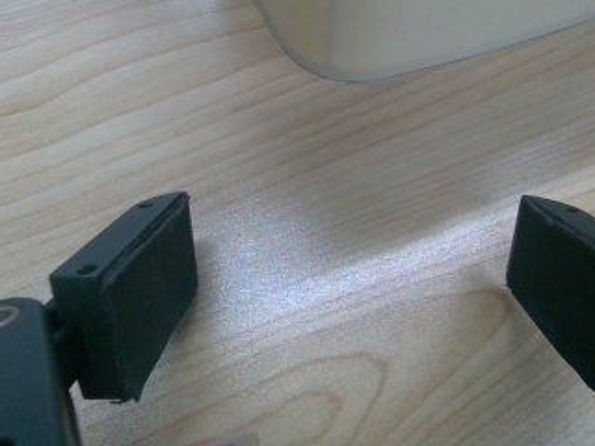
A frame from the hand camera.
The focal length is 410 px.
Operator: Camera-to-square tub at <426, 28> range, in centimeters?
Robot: 13.1
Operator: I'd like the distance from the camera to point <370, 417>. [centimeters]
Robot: 9.8
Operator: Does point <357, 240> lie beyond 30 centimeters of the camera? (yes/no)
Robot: No
